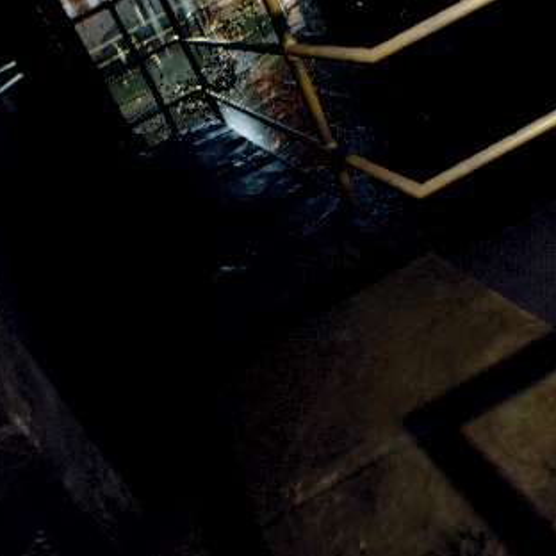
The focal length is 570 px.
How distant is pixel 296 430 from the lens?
161 cm

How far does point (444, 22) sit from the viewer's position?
63.9 inches

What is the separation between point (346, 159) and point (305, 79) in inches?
14.4

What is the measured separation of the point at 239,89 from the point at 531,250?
9013mm

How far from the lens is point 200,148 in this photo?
427 cm

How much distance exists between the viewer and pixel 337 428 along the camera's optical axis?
156cm

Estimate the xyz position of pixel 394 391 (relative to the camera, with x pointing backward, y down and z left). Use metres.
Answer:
(-1.59, 0.29, -0.30)

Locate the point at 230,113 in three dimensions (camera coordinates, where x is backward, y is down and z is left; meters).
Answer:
(-8.95, -2.68, 0.78)

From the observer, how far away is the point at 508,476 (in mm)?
1288

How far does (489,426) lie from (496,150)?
898 millimetres

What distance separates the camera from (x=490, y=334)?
1.62 metres

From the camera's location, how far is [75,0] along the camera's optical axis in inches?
761

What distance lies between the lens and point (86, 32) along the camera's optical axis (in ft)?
65.2

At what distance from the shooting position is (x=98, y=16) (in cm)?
1985

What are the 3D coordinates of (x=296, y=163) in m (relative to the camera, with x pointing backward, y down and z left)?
(-6.01, -1.24, -0.18)

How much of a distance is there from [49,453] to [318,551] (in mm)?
613
